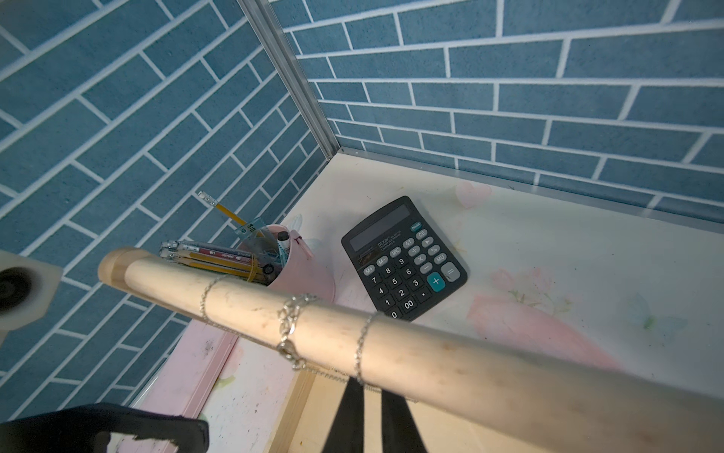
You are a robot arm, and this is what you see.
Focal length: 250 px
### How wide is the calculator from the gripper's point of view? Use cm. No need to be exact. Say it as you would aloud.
twelve centimetres

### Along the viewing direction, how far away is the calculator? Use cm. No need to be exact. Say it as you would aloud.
thirty-three centimetres

